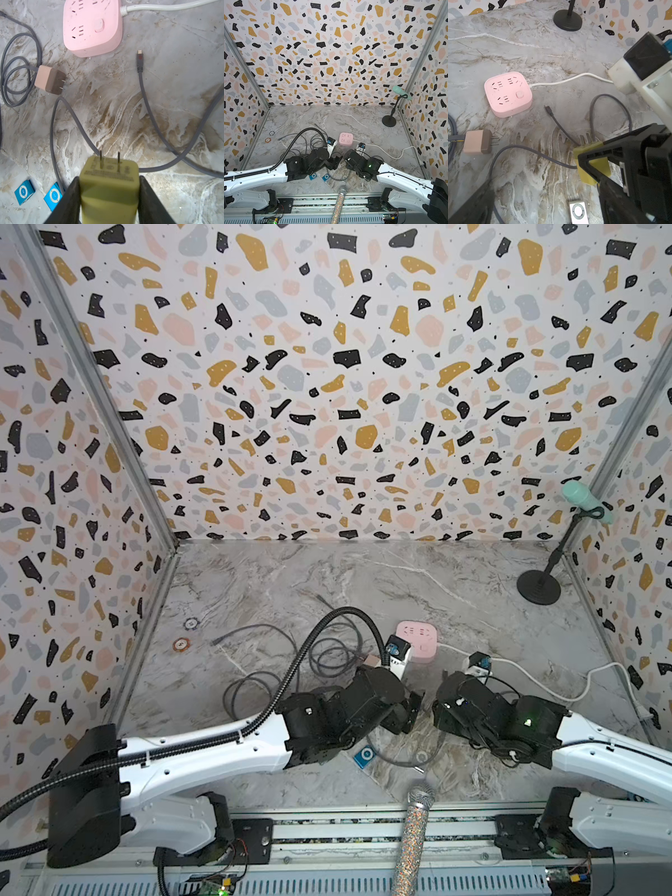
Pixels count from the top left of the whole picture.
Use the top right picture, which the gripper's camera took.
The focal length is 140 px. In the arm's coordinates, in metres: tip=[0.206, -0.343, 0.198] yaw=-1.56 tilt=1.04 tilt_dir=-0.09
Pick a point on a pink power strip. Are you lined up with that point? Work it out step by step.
Pink power strip: pixel (509, 93)
Where the gripper would land, going straight down: (529, 194)
Offset right in the image ~ -0.060 m
Offset up in the image ~ 0.185 m
Image right, in the arm's axes = (cos(yaw), sin(yaw)) = (cos(-1.56), sin(-1.56)) = (0.011, -1.000)
Image up, in the arm's axes = (-sin(yaw), cos(yaw)) = (1.000, 0.011)
Move = offset right * image right + offset up * image up = -0.060 * (0.011, -1.000) + 0.185 * (1.000, 0.011) = (0.184, 0.062) m
New position = tip + move = (0.206, -0.343) + (0.184, 0.062) = (0.390, -0.281) m
Distance to move = sqrt(0.184**2 + 0.062**2) = 0.194 m
Lined up (within 0.02 m)? 0.194 >= 0.02, so no
